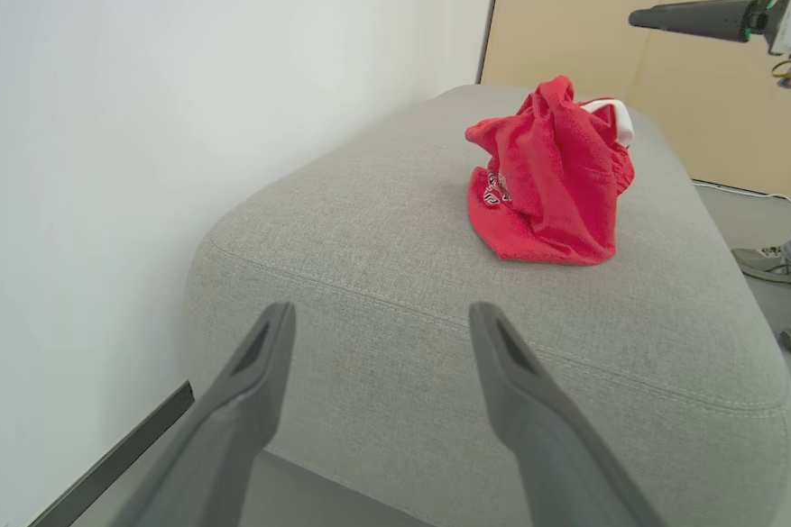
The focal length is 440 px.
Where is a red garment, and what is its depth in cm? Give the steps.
Position in the image: (553, 181)
Edge pixels: (547, 82), (552, 262)
Size in pixels = √((552 - 547)² + (262 - 82)²) = 180 px
Physical size ≈ 13.9 cm
Depth = focal length · physical size / size in pixels = 440 · 13.9 / 180 = 34.0 cm
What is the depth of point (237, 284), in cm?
38.7
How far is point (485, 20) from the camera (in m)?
1.508
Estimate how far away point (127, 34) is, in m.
0.382
